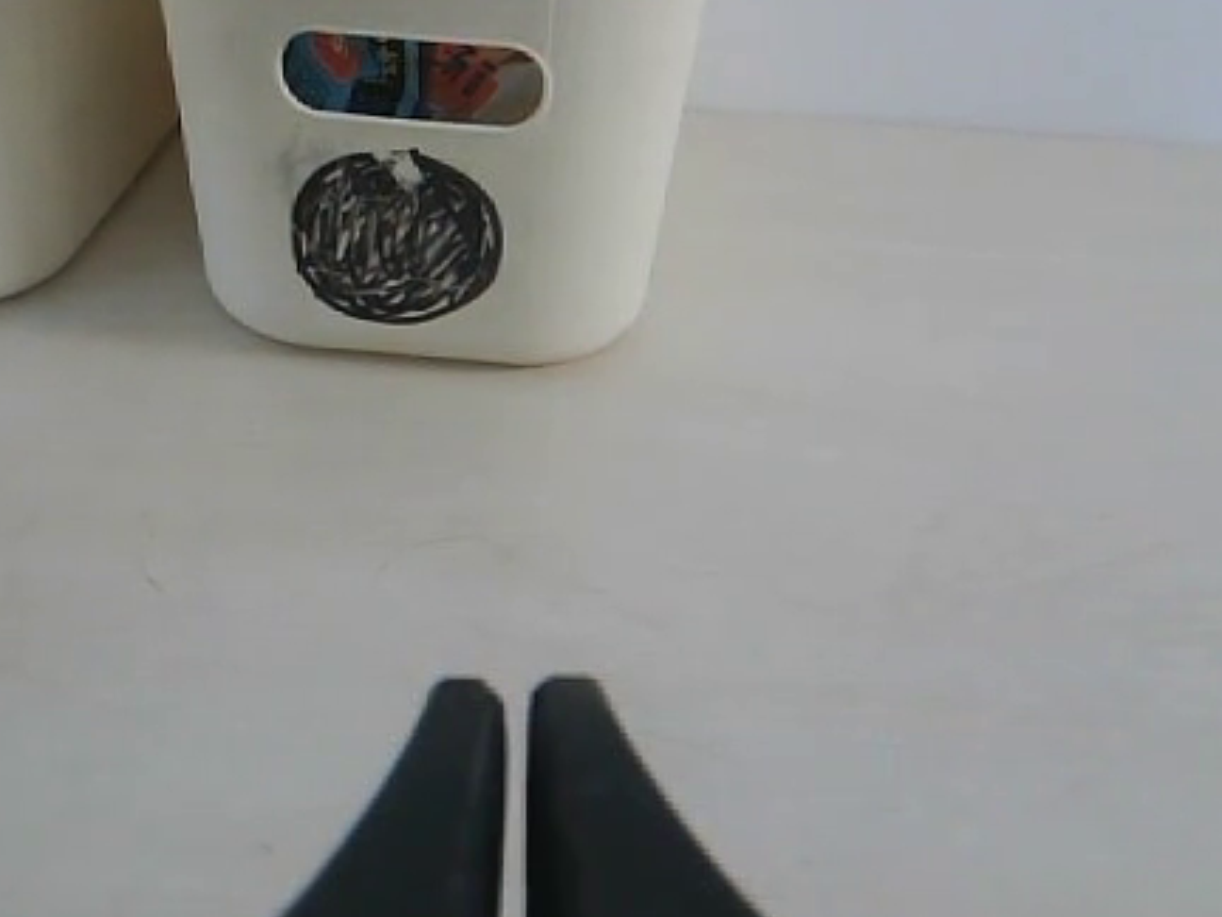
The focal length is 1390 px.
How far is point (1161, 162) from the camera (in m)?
0.642
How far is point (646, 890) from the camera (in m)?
0.083
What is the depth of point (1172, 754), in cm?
35.4
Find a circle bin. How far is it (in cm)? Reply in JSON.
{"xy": [547, 205], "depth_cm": 43.1}
